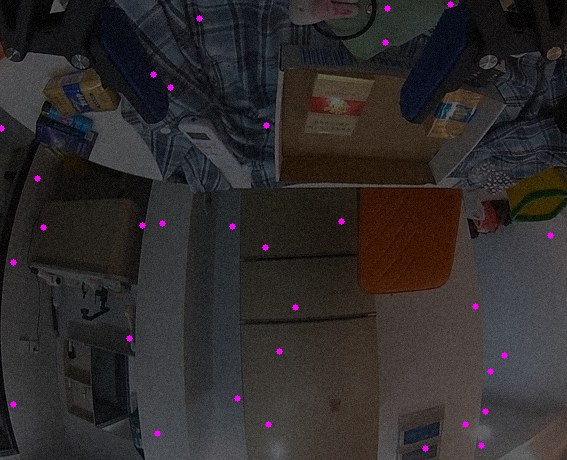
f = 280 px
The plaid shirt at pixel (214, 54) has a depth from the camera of 20.3 cm.
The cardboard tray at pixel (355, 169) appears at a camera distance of 36.8 cm.
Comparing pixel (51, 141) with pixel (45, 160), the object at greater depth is pixel (45, 160).
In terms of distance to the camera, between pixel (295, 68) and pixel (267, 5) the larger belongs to pixel (295, 68).
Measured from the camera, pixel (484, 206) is 227.5 cm away.
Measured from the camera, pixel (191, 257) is 121.9 cm away.
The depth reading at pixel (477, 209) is 207.7 cm.
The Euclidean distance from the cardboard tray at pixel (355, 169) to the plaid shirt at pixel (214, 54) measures 24.0 cm.
